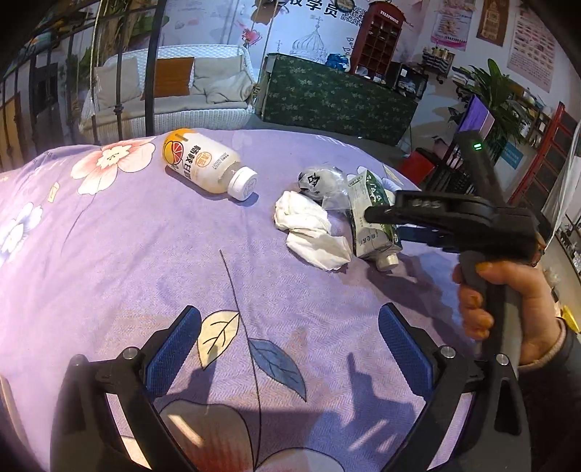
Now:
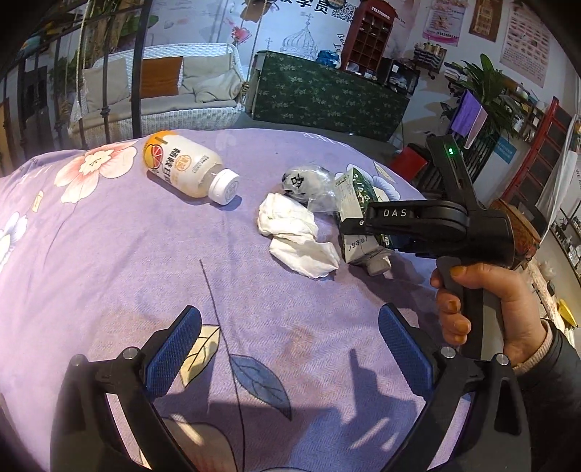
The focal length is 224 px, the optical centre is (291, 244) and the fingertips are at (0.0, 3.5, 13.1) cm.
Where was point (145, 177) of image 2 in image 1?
[163, 172]
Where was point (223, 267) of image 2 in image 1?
[242, 257]
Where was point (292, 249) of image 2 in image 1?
[307, 242]
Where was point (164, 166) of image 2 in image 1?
[184, 162]
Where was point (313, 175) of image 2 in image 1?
[329, 174]
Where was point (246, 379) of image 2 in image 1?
[264, 362]
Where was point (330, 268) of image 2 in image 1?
[343, 261]
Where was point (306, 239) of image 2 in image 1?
[320, 234]
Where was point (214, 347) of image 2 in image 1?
[234, 331]
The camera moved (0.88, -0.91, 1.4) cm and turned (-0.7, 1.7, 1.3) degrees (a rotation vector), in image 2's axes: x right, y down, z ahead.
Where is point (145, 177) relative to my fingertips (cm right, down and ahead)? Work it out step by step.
Same point in image 1: (163, 172)
Lens distortion: too large to triangulate
Depth ≈ 24.7 cm
Right of the camera ≈ -20.1 cm
Down from the camera ≈ -9.1 cm
Offset = (right, down, depth) - fingertips = (-20.1, -9.1, 24.7) - (0.0, 3.5, 13.1) = (-20.1, -12.6, 11.6) cm
If I closed now, would that point be between the fingertips? no
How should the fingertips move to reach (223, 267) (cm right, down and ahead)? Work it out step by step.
Same point in image 1: (242, 257)
Lens distortion: too large to triangulate
Depth ≈ 19.4 cm
Right of the camera ≈ -6.1 cm
Down from the camera ≈ 2.1 cm
Offset = (right, down, depth) - fingertips = (-6.1, 2.1, 19.4) - (0.0, 3.5, 13.1) = (-6.1, -1.4, 6.3) cm
If I closed now, would that point be between the fingertips? no
